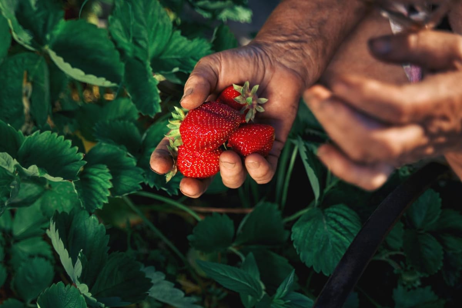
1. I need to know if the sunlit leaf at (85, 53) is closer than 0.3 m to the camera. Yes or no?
no
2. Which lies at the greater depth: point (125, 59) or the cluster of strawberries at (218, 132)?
point (125, 59)
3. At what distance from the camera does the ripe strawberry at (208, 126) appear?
0.345 m
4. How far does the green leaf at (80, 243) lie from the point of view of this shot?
0.350 m
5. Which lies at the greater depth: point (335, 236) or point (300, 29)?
point (300, 29)
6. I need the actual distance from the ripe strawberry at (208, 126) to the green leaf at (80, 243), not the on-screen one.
0.121 m
